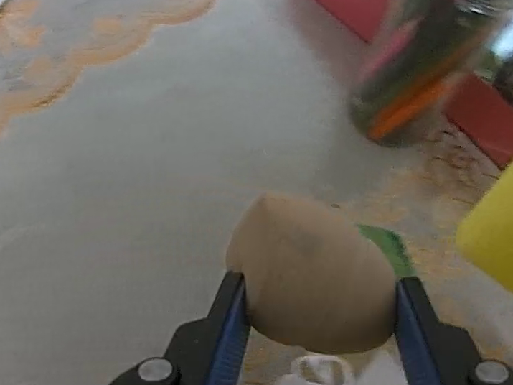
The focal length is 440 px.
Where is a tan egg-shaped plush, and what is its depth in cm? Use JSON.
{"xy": [318, 284], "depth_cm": 10.7}
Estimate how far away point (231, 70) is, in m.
0.281
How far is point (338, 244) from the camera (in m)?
0.111
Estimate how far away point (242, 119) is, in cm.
26.6
